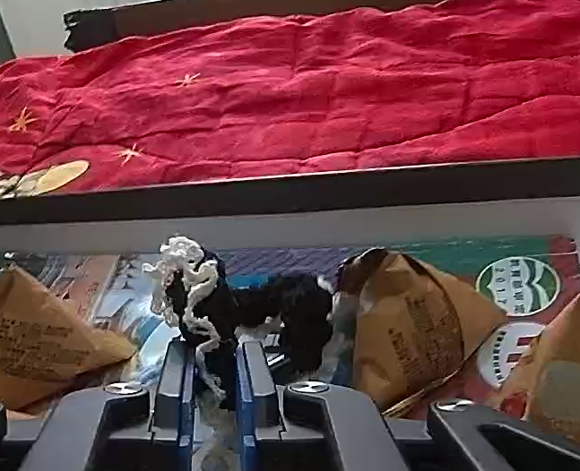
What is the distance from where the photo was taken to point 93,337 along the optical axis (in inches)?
8.79

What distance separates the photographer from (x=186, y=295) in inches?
5.72

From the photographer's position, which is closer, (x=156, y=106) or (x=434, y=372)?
(x=434, y=372)

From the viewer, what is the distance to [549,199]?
231 mm

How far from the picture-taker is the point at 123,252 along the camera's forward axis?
283mm

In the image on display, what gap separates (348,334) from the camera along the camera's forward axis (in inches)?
7.68

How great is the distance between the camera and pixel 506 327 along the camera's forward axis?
0.683 ft

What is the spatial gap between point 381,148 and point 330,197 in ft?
0.288

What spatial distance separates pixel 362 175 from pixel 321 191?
0.017m

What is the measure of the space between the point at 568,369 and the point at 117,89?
406 millimetres

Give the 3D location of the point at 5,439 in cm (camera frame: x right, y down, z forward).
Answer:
(-3.8, 2.9, 8.3)

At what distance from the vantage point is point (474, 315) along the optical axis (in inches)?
7.69

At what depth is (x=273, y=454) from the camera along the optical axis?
9.2 centimetres

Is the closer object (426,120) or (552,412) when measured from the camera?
(552,412)

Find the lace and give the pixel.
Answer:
(193, 295)

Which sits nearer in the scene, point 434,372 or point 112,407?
point 112,407

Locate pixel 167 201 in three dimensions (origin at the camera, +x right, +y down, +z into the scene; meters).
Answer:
(-0.050, -0.014, 0.268)

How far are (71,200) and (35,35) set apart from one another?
1939 mm
